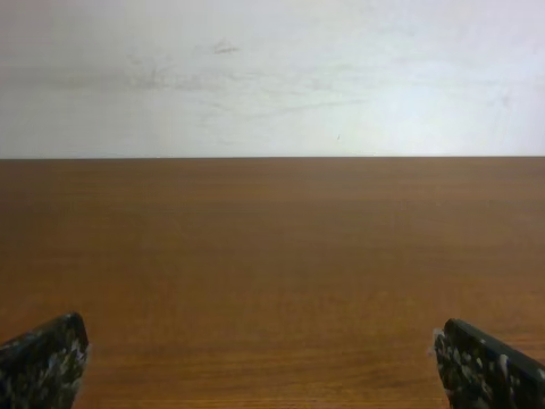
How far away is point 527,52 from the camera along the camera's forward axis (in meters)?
0.558

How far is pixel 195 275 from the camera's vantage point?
36.5 centimetres

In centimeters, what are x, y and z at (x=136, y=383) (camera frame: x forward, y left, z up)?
(26.4, 9.8, -12.9)

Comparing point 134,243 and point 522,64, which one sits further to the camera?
point 522,64

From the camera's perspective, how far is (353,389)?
26.3 cm

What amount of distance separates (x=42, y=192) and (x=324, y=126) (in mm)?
429

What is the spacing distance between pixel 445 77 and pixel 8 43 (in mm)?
653

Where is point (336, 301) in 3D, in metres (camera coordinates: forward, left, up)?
(0.337, -0.059, -0.089)

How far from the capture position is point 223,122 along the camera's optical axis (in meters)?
0.593

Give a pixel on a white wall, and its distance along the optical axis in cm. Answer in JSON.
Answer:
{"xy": [269, 68], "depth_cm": 55.6}

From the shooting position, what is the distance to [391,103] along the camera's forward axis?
58.9 centimetres

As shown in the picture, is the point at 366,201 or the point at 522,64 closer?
the point at 366,201

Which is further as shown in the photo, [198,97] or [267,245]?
[198,97]

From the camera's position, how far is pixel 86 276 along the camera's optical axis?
1.183 ft

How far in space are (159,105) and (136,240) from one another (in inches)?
10.04

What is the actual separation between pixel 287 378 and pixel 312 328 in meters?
0.052

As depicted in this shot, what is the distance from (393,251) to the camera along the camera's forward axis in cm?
40.3

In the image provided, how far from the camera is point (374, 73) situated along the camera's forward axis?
56.5cm
